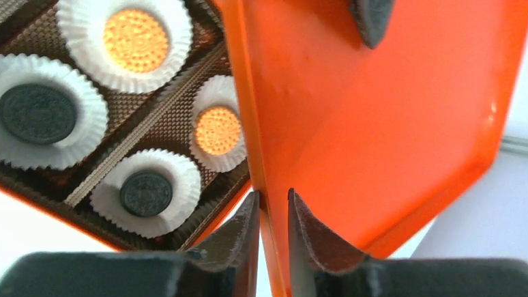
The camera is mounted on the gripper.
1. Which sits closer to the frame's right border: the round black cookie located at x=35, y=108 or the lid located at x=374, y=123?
the lid
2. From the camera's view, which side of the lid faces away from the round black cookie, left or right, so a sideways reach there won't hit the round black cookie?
right
